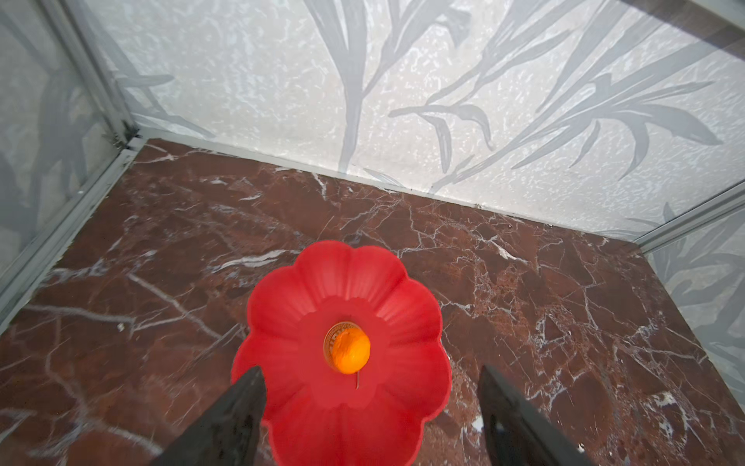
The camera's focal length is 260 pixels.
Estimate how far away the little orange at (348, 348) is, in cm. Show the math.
Physical span ≈ 4.5 cm
Endpoints: (336, 337), (364, 364)
Span in pixels = √((364 - 336)² + (364 - 337)²) = 39 px
Distance from the camera = focal length · physical span / span in pixels = 260 · 4.5 / 39 = 30.0 cm
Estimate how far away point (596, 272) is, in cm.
57.2
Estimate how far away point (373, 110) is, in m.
0.45
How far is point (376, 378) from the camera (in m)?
0.34
